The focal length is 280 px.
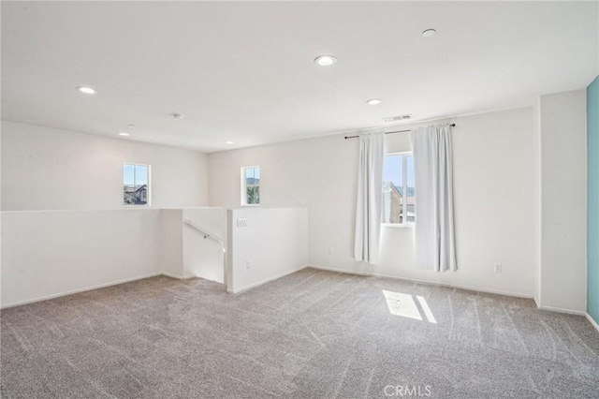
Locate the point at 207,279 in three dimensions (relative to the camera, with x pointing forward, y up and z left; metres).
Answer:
(5.02, -1.44, 1.66)

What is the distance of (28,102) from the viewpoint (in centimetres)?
366

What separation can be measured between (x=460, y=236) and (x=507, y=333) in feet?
5.58

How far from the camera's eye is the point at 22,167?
4711 mm

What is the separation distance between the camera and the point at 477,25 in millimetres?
2033

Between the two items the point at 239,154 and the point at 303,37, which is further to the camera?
the point at 239,154

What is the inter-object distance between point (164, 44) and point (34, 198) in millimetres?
4524

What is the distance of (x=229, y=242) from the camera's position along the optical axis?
13.8 ft

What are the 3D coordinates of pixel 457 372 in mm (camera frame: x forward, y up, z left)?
(2266, -1399, -1277)

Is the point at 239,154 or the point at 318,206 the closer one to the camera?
the point at 318,206

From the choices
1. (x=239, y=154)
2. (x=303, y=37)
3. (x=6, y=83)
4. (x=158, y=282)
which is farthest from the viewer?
(x=239, y=154)

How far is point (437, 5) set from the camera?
5.91ft

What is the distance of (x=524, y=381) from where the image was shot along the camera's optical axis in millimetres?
2156

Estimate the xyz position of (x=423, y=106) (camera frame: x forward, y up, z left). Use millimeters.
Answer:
(3883, 1293, -1721)

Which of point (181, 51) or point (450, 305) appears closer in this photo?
point (181, 51)

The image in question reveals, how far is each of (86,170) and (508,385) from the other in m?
6.89

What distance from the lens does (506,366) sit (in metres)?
2.35

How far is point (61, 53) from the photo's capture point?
2.41 meters

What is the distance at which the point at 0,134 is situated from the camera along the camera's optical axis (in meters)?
4.50

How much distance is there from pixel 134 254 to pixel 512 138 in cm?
630

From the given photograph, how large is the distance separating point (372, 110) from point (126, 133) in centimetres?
460

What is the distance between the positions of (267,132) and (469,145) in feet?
11.3

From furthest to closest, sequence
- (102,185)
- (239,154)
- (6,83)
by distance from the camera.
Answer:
1. (239,154)
2. (102,185)
3. (6,83)
